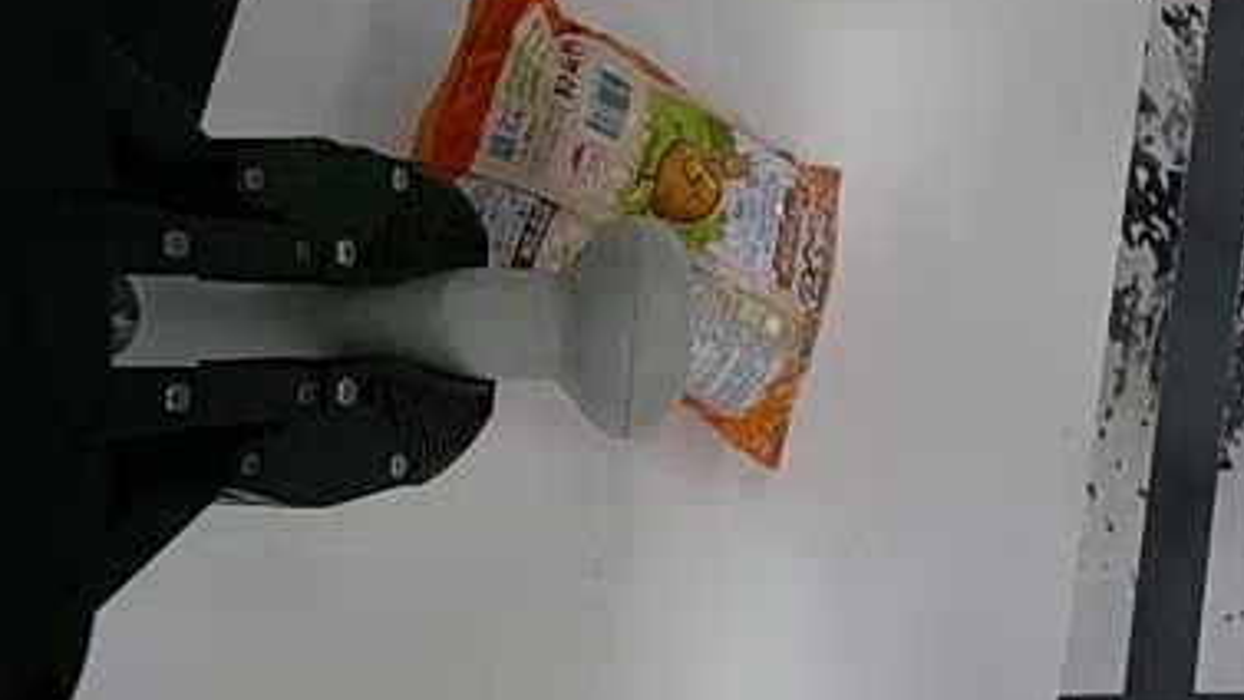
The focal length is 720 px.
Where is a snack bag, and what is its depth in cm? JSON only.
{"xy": [569, 133], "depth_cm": 28.4}
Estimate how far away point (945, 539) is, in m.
0.48
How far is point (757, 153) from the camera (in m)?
0.35
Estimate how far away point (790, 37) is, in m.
0.42
